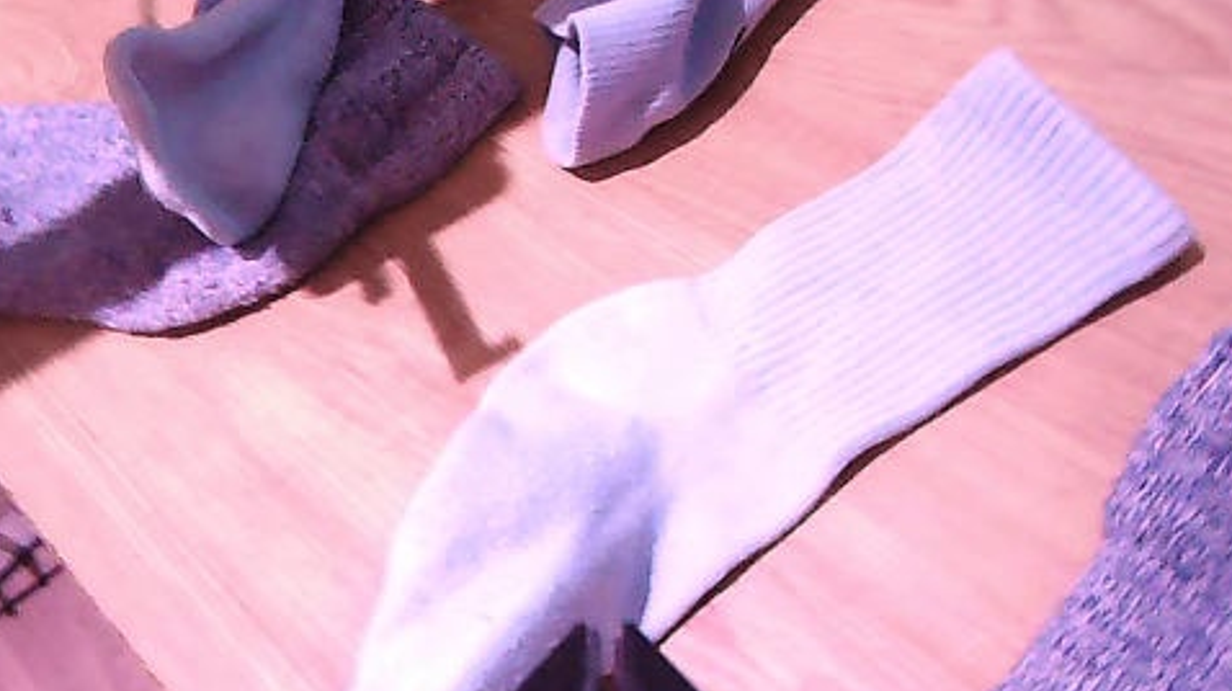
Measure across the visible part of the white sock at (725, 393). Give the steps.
Real span ≈ 20.2 cm
Edge pixels: (358, 664), (1087, 127)
Span in the image = √((1087 - 358)² + (664 - 127)²) = 905 px
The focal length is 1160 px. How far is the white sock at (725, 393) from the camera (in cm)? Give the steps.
Distance = focal length × real span / span in the image = 1160 × 20.2 / 905 = 25.9 cm
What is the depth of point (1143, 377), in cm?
25.0
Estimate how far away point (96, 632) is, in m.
1.288
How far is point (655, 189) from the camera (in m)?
0.317
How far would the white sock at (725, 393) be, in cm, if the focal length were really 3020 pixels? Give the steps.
Distance = focal length × real span / span in the image = 3020 × 20.2 / 905 = 67.4 cm
